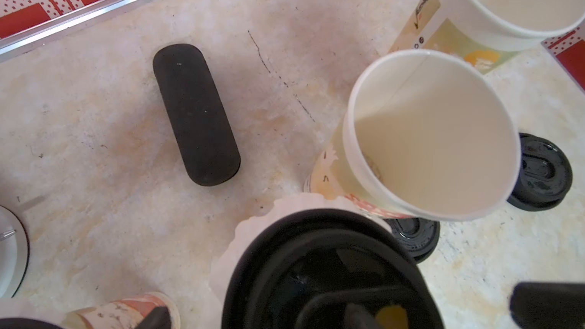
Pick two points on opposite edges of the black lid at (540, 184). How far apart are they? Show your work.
Actual size ≈ 8.0 cm
Endpoints: (536, 211), (549, 141)
Size in pixels = √((549 - 536)² + (211 - 141)²) = 71 px
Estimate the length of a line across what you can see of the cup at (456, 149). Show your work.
Actual size ≈ 9.2 cm
Endpoints: (346, 112), (518, 171)
Size in pixels = √((518 - 346)² + (171 - 112)²) = 182 px
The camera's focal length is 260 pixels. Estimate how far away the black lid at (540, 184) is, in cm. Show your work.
Depth = focal length × actual size / size in pixels = 260 × 8.0 / 71 = 29.3 cm
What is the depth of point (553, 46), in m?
0.39
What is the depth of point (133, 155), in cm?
29.6
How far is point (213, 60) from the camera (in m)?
0.33
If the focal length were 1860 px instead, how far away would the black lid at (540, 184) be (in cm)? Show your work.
Depth = focal length × actual size / size in pixels = 1860 × 8.0 / 71 = 209.6 cm
